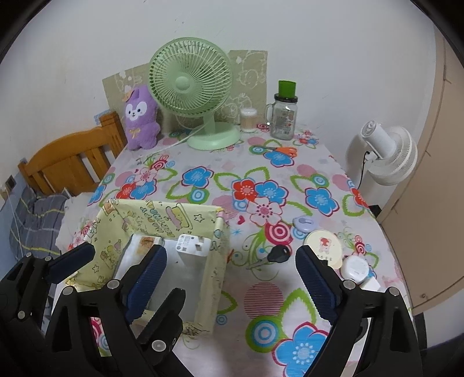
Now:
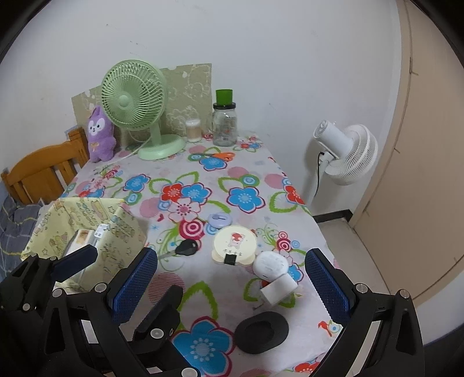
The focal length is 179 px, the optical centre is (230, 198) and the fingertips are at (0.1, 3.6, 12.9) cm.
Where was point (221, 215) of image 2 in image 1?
[307, 219]
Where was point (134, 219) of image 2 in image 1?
[227, 227]
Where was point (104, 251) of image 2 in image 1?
[214, 277]
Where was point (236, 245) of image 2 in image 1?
[325, 250]
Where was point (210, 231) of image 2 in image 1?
[298, 236]
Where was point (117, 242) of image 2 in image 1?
[220, 262]
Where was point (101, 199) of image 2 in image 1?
[176, 202]
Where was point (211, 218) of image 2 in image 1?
[298, 222]
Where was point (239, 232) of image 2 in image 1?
[326, 236]
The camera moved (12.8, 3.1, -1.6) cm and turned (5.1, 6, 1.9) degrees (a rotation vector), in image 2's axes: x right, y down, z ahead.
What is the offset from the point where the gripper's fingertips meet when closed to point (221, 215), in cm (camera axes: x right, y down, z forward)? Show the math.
In image 1: (307, 219)
Lens distortion: too large to triangulate
Depth ~ 33.4 cm
Right of the camera = (x - centre x) * depth / focal length = (221 - 230) * 33.4 / 179 = -1.7 cm
Down from the camera = (y - centre y) * depth / focal length = (215 - 198) * 33.4 / 179 = 3.2 cm
Offset = (right, down, depth) - fingertips = (-1.7, 3.2, 33.4) - (0.1, 3.6, 12.9) = (-1.8, -0.4, 20.5) cm
Between the fingers? no
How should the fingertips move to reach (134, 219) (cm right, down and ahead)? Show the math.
In image 1: (227, 227)
Lens distortion: too large to triangulate
Depth ~ 25.8 cm
Right of the camera ~ -15.6 cm
Down from the camera ~ 3.3 cm
Offset = (right, down, depth) - fingertips = (-15.6, 3.3, 25.8) - (0.1, 3.6, 12.9) = (-15.7, -0.3, 12.9) cm
Between the fingers? no
